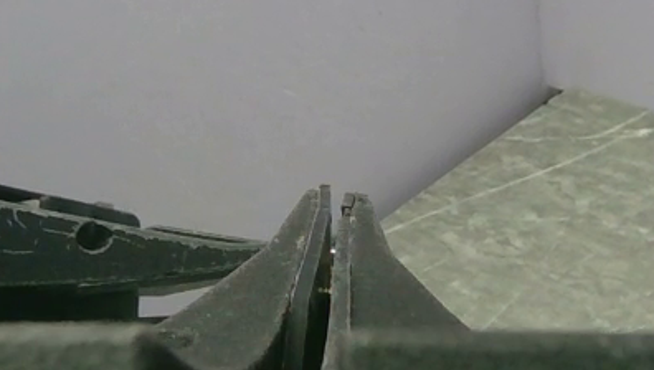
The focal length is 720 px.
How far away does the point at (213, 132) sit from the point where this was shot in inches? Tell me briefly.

It's about 26.5 inches away.

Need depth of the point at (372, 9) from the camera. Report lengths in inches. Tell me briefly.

That's 28.8 inches.

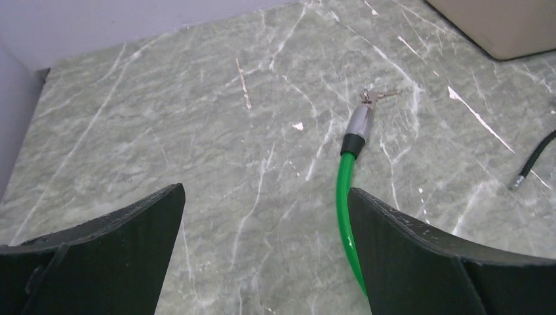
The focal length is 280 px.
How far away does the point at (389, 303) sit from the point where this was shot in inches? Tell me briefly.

It's about 3.7 inches away.

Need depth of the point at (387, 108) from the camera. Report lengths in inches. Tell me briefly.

That's 12.3 inches.

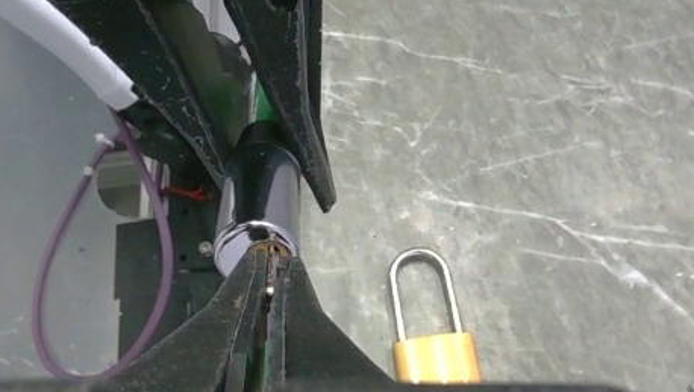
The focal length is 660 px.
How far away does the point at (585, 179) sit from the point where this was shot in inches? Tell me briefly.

It's about 20.8 inches away.

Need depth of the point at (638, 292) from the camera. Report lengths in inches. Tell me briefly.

That's 19.3 inches.

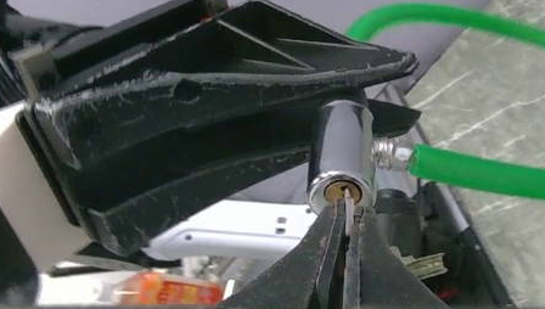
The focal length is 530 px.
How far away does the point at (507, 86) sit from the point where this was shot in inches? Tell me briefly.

It's about 22.8 inches away.

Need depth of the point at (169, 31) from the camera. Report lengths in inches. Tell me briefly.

That's 8.8 inches.

